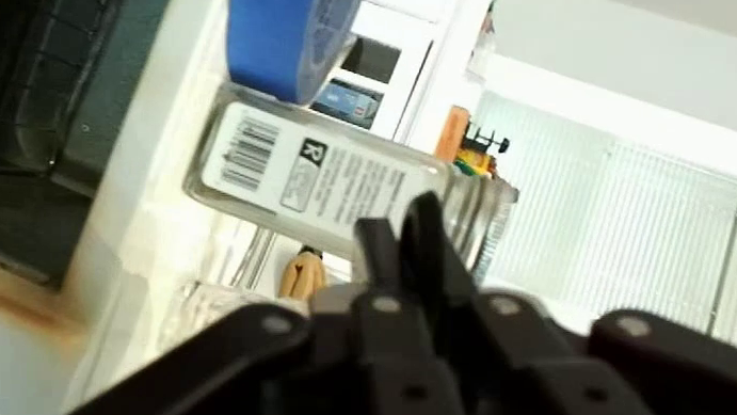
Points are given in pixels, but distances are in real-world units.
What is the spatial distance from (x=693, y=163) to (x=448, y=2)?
0.924m

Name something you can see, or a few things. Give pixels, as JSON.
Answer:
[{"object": "glass jar", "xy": [323, 172]}]

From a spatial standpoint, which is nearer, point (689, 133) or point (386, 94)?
point (386, 94)

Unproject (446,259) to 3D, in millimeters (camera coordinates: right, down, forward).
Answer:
(14, 10, 150)

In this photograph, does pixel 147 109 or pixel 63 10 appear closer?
pixel 147 109

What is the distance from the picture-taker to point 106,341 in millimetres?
244

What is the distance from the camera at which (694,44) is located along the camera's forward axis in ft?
8.163

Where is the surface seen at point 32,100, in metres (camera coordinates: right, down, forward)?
(-0.190, -0.061, 0.421)

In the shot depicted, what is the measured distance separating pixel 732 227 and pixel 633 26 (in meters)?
0.657

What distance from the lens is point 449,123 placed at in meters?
2.074

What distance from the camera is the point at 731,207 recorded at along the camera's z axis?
2421mm

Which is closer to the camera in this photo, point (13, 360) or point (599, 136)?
point (13, 360)

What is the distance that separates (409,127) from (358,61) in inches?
8.72

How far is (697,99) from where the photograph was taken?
2.449 meters

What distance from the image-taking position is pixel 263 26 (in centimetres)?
24.2

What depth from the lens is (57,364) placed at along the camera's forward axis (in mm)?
225

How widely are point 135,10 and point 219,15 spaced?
256 mm

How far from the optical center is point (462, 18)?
2.022m
